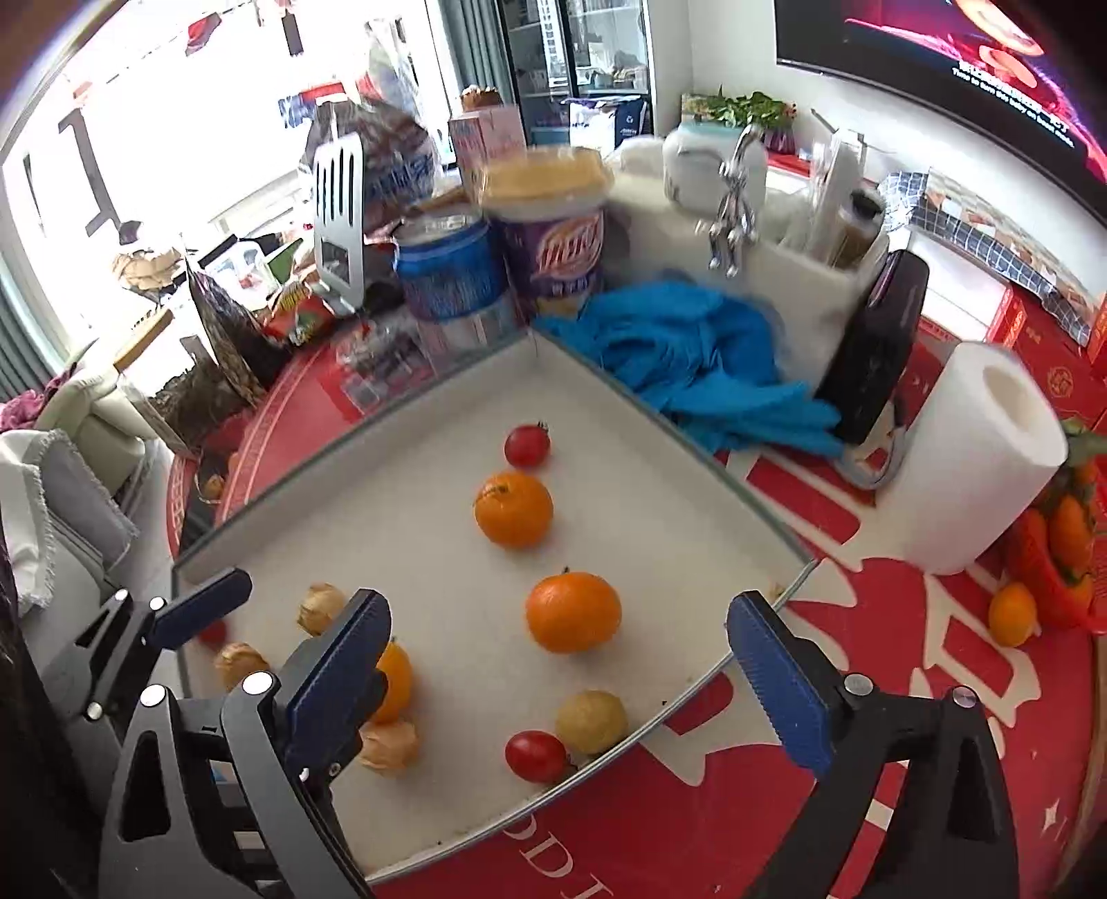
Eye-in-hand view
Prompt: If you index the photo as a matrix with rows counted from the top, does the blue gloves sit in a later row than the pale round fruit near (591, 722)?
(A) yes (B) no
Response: B

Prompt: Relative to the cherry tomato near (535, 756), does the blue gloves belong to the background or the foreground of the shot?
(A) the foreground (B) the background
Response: B

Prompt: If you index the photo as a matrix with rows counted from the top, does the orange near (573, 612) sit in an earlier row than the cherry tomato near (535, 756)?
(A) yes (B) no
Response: A

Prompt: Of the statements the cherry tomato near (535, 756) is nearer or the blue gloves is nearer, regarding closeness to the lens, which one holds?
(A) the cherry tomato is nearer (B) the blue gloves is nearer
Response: A

